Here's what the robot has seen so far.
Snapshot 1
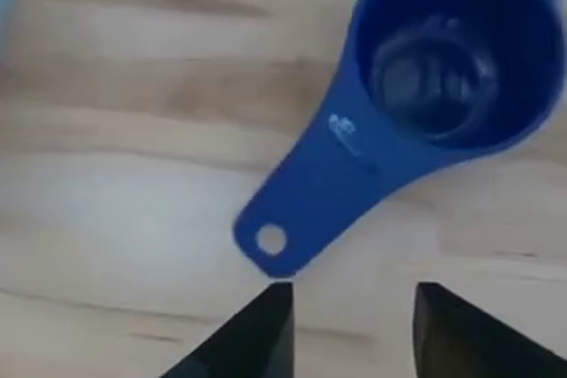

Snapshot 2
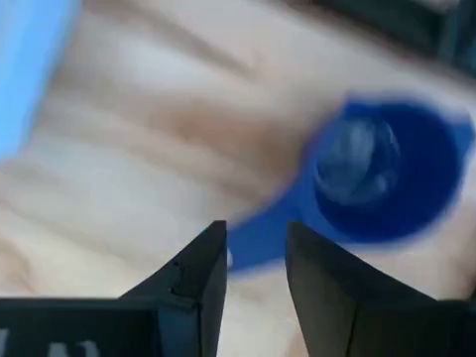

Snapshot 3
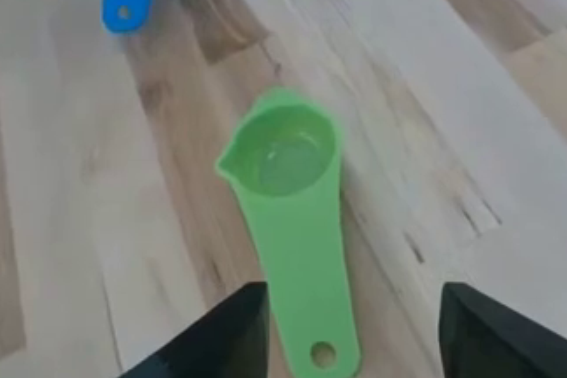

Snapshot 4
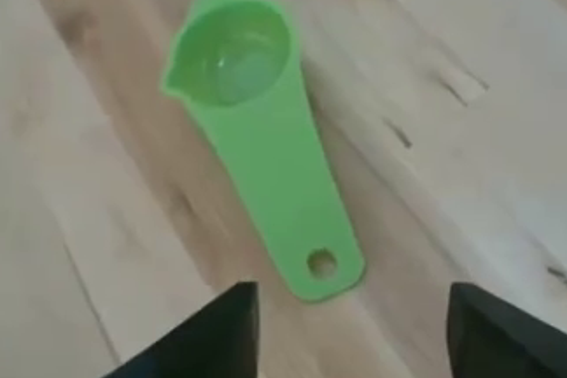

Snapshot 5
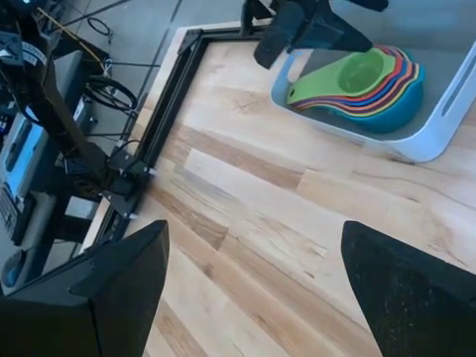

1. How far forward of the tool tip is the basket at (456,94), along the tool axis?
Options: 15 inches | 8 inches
8 inches
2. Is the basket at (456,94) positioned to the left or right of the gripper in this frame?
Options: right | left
right
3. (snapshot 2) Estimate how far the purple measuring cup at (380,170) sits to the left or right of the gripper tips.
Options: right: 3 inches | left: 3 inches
right: 3 inches
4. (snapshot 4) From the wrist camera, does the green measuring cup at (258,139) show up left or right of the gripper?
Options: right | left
left
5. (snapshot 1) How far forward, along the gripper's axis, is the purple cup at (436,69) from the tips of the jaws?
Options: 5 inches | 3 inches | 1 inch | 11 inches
5 inches
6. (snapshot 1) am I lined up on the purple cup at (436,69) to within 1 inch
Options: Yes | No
No
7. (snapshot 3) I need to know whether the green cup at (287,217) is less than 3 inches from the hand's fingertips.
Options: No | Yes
No
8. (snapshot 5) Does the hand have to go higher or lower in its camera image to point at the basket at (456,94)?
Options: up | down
up
